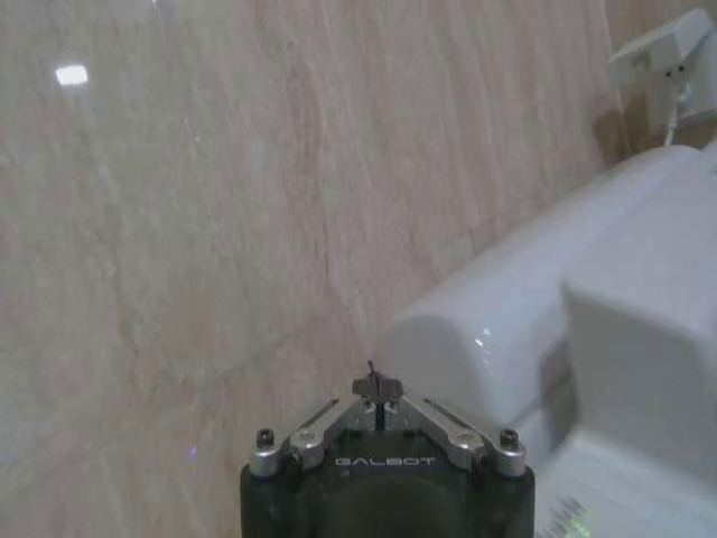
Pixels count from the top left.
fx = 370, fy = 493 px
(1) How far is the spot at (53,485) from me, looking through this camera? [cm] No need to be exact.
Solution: 27 cm.
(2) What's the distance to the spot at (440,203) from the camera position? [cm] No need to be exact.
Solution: It's 45 cm away.
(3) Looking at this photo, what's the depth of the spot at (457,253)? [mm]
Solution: 457 mm, roughly.
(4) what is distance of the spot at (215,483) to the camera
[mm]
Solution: About 315 mm.
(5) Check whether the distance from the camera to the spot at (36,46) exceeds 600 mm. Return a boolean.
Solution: False
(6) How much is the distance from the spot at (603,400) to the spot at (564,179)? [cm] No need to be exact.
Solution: I'd say 43 cm.
